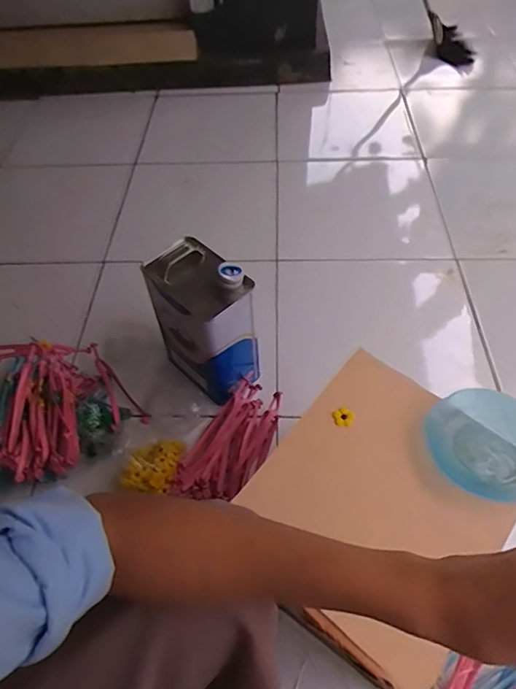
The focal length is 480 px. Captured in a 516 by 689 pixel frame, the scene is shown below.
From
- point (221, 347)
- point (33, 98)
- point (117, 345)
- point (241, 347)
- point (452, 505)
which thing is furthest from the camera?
point (33, 98)

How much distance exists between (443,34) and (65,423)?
1.631 m

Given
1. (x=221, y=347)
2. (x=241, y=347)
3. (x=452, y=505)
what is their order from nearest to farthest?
(x=452, y=505)
(x=221, y=347)
(x=241, y=347)

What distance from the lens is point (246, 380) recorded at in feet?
2.651

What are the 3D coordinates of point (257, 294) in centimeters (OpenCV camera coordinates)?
(-0.1, -10.1, 95.8)

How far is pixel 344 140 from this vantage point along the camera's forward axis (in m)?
1.719

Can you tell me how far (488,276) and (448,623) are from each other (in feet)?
3.073

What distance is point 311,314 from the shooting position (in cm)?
99.7

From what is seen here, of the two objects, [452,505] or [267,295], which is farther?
[267,295]

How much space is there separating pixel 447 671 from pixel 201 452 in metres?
0.430

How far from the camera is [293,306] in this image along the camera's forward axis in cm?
98.6

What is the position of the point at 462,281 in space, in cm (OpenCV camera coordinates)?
(43.2, -13.3, 100.3)

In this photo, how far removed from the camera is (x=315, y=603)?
0.918 ft

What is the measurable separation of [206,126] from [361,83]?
0.622 meters

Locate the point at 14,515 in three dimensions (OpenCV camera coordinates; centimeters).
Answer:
(-50.9, 35.7, 99.2)

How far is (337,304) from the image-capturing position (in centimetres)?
100.9

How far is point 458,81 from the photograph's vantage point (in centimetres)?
156.9

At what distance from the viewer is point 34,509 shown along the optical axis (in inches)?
39.29

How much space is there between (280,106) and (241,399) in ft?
3.446

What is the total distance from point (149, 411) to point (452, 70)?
1.484 metres

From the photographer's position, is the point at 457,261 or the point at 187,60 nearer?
the point at 457,261

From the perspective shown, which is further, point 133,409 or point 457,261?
point 457,261

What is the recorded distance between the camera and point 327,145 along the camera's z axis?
1682 mm
